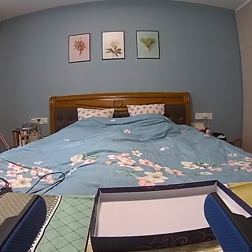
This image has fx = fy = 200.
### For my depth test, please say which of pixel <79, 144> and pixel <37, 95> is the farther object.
pixel <37, 95>

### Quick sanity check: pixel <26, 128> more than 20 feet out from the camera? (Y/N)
N

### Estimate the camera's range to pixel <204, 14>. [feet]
7.9 feet

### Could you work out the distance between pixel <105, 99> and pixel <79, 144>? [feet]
4.2 feet

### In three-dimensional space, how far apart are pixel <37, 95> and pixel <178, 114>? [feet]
6.3 feet

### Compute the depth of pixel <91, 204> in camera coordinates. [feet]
1.4 feet

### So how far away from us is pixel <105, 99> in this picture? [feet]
8.0 feet

